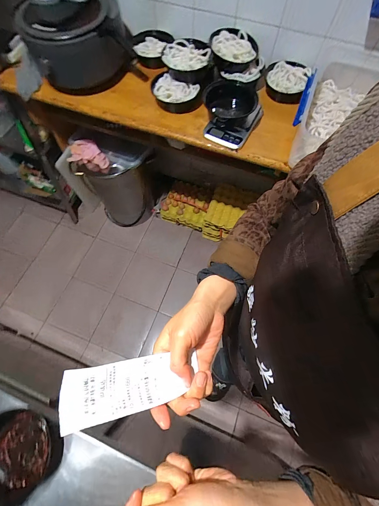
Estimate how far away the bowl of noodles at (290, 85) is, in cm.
84.3
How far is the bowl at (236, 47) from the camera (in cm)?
82.5
